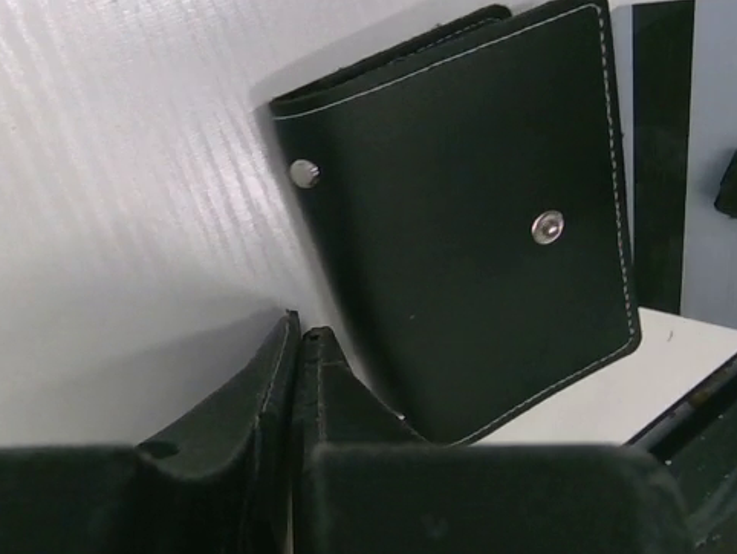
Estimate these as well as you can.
- How broad is the card holder at (453, 161)?
A) 4.9 cm
B) 8.0 cm
C) 13.1 cm
D) 21.3 cm
- B)
